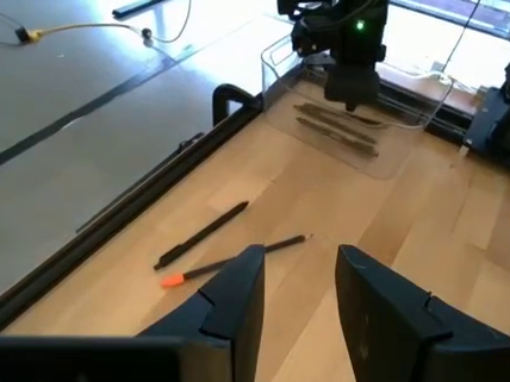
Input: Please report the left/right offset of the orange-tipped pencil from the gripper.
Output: It comes to 112 millimeters to the left.
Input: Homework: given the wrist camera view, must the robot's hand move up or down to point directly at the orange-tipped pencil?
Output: Down.
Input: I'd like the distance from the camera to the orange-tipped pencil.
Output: It's about 423 millimeters away.
